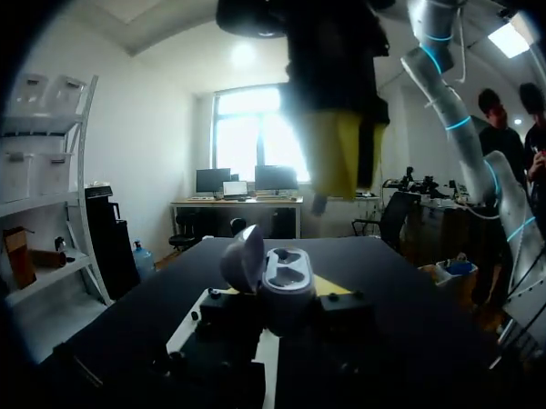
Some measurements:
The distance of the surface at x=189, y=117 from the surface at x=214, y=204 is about 1.66 meters.
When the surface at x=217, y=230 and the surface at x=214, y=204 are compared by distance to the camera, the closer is the surface at x=214, y=204.
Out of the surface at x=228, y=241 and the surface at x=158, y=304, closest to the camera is the surface at x=158, y=304.
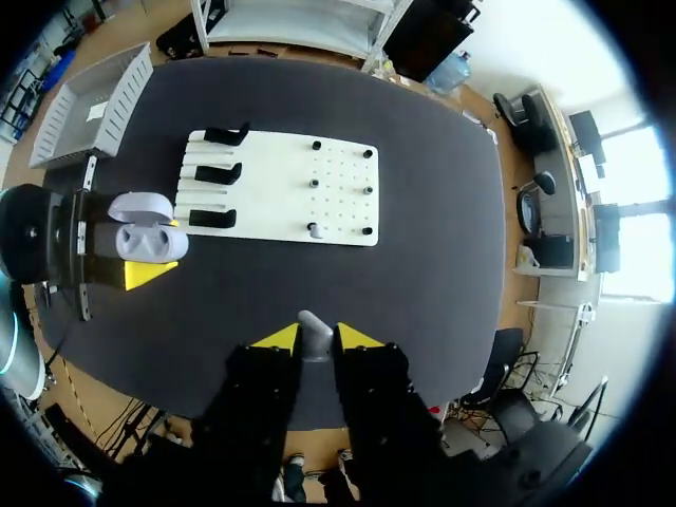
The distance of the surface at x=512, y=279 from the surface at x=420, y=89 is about 1.72 meters.
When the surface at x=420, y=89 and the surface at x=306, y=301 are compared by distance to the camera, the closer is the surface at x=306, y=301.
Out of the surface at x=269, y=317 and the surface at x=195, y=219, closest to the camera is the surface at x=195, y=219.
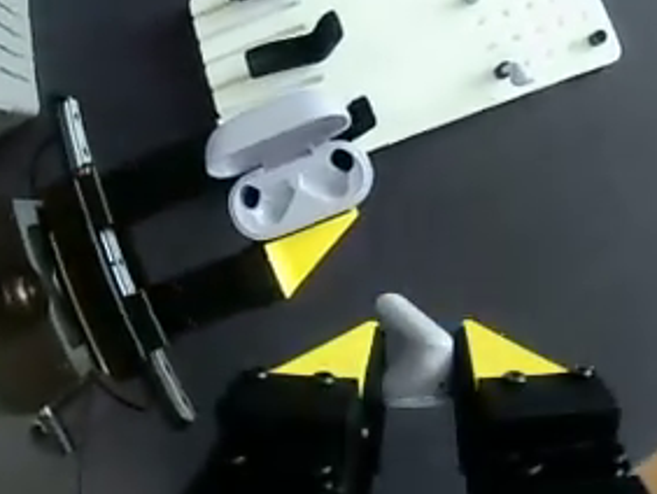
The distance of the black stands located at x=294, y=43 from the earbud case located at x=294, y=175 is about 0.18 meters.
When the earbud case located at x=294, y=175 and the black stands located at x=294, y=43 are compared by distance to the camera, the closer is the earbud case.
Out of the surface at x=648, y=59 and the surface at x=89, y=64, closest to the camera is the surface at x=648, y=59.
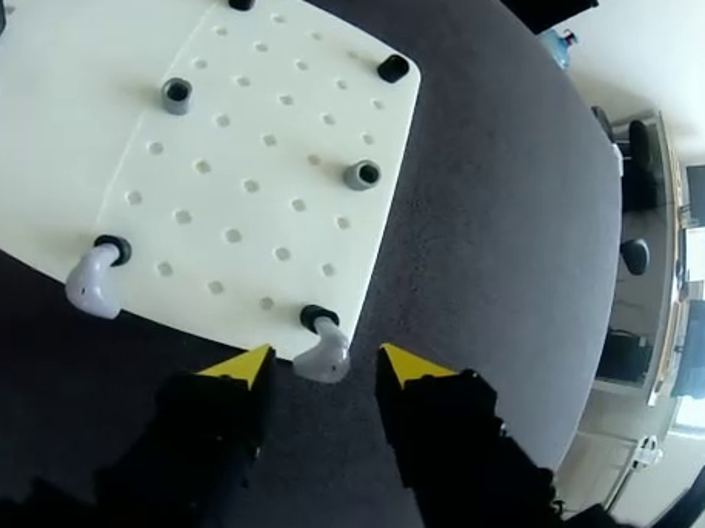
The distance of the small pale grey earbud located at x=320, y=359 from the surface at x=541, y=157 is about 0.23 meters.
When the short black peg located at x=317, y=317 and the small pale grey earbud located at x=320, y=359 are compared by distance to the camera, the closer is the small pale grey earbud.
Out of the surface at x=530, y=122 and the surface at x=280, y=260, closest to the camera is the surface at x=280, y=260.
